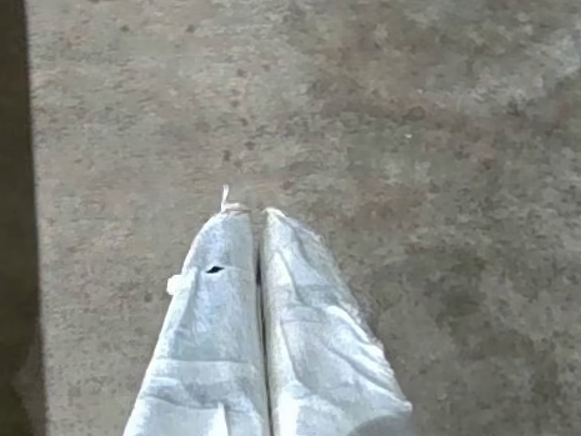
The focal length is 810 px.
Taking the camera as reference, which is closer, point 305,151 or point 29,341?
point 29,341

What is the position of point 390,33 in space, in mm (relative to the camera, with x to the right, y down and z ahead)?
(81, -155, 721)

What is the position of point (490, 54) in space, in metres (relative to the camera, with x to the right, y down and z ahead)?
(0.166, -0.137, 0.733)

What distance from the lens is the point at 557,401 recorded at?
67.4cm

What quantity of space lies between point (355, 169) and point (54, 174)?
0.25 metres

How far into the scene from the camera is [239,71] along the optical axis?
2.261 feet

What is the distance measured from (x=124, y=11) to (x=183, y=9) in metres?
0.05

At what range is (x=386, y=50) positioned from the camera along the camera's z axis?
2.352 ft

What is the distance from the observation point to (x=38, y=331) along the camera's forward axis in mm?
609

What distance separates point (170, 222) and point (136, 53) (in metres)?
0.15

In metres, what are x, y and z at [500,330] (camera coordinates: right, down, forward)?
(0.166, 0.093, 0.679)

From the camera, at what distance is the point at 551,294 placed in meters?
0.69

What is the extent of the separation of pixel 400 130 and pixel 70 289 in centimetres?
30.3

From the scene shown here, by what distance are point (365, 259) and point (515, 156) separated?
158mm

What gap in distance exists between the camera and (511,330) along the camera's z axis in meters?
0.68

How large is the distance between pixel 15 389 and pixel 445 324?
345 millimetres

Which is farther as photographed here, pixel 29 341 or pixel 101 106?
pixel 101 106

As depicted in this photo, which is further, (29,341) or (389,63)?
(389,63)

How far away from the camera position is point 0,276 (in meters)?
0.61

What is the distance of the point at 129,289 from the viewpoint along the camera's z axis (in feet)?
2.07

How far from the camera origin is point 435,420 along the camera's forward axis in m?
0.65
